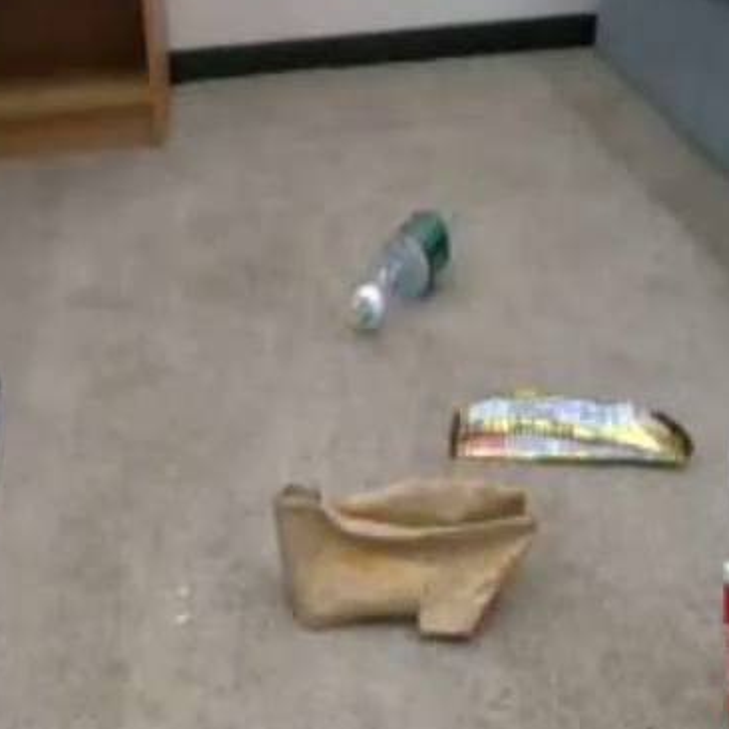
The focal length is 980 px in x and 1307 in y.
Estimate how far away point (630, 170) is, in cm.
139.1
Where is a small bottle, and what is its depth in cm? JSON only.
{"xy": [415, 253], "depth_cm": 108.7}
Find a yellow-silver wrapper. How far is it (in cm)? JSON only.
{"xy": [528, 427], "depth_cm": 88.8}
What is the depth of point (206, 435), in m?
0.931
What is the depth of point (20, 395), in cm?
100.9
